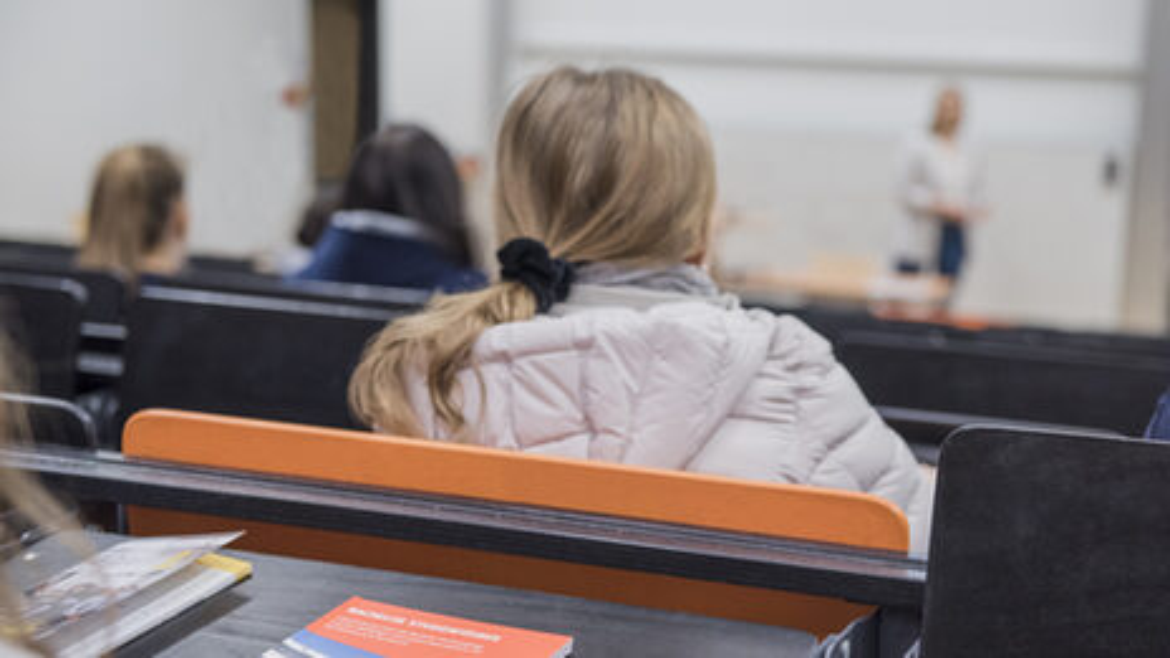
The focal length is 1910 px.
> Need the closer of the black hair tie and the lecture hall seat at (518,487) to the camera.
lecture hall seat
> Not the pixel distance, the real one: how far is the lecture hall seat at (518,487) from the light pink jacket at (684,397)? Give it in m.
0.17
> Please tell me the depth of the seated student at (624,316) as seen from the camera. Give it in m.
1.45
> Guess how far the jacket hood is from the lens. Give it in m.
1.43
